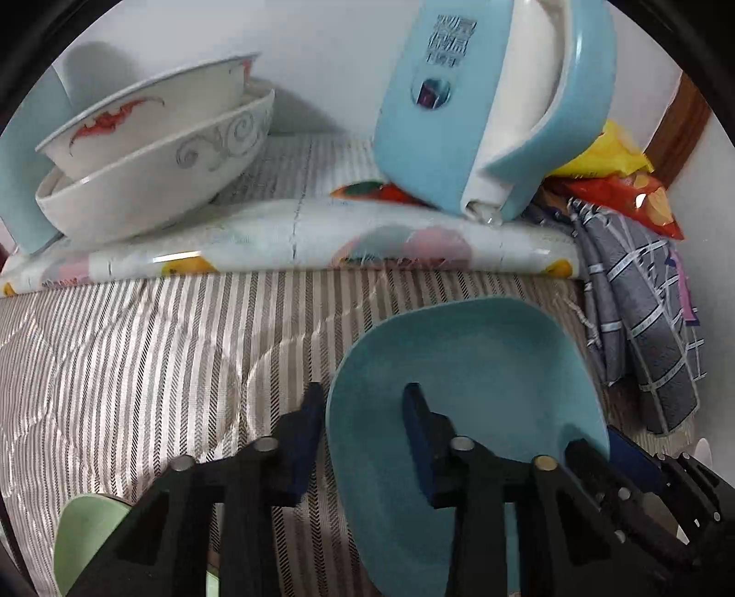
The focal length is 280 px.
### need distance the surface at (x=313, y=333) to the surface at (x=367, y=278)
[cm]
4.7cm.

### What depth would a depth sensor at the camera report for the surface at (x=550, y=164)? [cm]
10.5cm.

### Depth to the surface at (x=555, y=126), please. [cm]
7.9cm.

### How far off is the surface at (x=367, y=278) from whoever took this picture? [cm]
16.4cm.

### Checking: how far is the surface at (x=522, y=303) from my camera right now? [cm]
13.2cm.

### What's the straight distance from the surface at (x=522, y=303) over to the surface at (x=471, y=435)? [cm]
7.3cm.

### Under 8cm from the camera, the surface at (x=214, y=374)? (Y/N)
N.

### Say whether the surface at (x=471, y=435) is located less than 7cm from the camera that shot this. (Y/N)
N.

